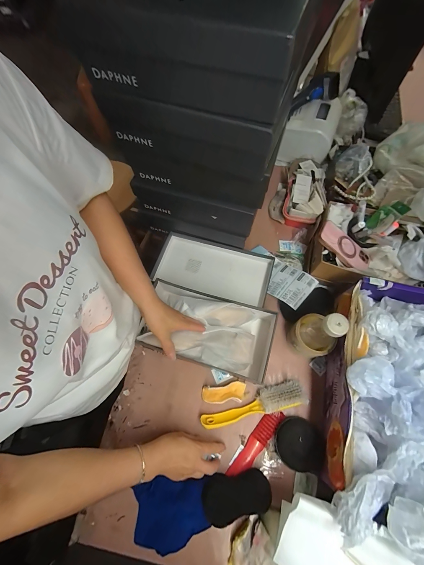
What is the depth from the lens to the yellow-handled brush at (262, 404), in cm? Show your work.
Opposite edges: (199, 421), (303, 389)
Real size across the line of sight ≈ 23.3 cm
Size in pixels = sqrt((303 - 199)^2 + (421 - 389)^2) = 109 px
Focal length ≈ 240 px
Depth = focal length * real size / size in pixels = 240 * 23.3 / 109 = 51.3 cm
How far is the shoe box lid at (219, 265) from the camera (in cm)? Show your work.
Opposite edges: (158, 256), (268, 284)
Real size across the line of sight ≈ 31.1 cm
Size in pixels = sqrt((268 - 158)^2 + (284 - 256)^2) = 114 px
Depth = focal length * real size / size in pixels = 240 * 31.1 / 114 = 65.5 cm
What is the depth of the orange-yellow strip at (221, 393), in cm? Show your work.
Opposite edges: (201, 395), (245, 390)
Real size across the line of sight ≈ 10.1 cm
Size in pixels = sqrt((245 - 201)^2 + (395 - 390)^2) = 44 px
Depth = focal length * real size / size in pixels = 240 * 10.1 / 44 = 55.1 cm
